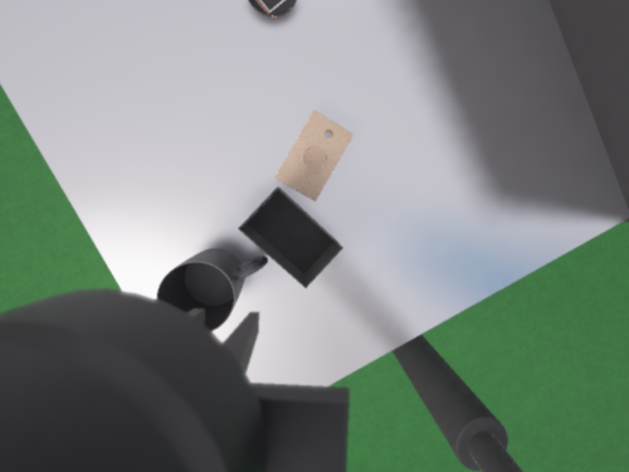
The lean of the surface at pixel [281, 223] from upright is 90 deg.
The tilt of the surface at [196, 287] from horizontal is 1 deg.
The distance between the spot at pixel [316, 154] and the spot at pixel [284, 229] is 4.7 inches.
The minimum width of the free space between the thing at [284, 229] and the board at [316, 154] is 0.3 inches.
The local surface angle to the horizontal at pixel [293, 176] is 0 deg.
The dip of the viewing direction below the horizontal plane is 81 deg.
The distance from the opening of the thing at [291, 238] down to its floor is 2.5 inches.
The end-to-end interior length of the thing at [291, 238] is 4.4 inches.
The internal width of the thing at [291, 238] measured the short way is 2.7 inches.
